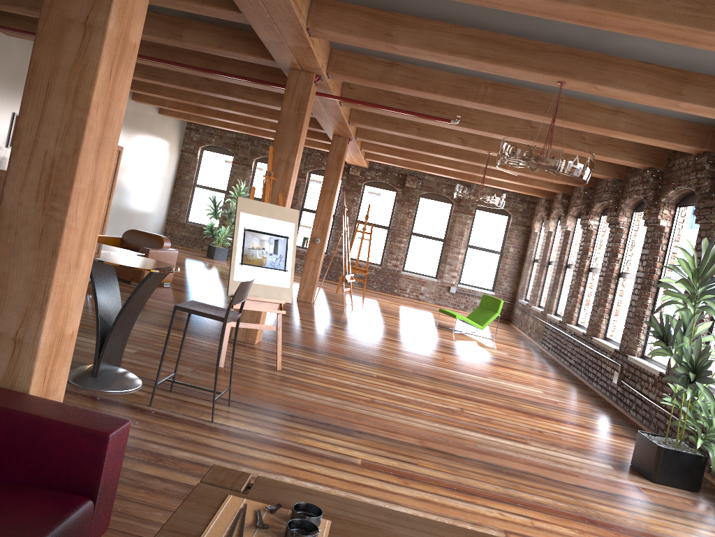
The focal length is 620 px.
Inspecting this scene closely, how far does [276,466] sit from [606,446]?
12.0ft

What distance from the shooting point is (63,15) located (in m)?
2.47

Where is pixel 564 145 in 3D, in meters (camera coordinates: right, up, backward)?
(1.66, 0.76, -4.96)

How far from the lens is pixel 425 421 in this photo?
17.7ft

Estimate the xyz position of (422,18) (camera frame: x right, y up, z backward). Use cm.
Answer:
(56, 189, -529)

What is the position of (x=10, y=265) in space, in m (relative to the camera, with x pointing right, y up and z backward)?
(-1.39, -0.10, -2.49)

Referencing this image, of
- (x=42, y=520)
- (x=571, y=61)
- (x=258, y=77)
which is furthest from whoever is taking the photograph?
(x=258, y=77)

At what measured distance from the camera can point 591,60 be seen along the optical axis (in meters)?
5.19

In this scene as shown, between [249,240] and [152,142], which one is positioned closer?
[249,240]

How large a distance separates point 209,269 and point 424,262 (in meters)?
5.76

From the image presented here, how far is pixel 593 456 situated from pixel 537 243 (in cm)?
1019

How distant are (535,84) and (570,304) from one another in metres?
5.59

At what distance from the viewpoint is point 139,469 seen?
331 cm

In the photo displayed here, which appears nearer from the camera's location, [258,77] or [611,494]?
[611,494]

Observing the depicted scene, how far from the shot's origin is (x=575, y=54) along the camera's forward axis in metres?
5.20

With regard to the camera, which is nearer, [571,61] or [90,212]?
[90,212]

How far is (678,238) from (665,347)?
2965 mm

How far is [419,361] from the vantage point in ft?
26.4

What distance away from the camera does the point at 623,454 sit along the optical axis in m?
5.75

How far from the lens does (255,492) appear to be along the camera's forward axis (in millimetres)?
2120

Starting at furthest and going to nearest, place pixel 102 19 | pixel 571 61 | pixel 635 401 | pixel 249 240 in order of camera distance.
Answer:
pixel 635 401
pixel 249 240
pixel 571 61
pixel 102 19

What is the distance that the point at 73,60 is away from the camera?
2.47m

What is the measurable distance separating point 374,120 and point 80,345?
581 cm
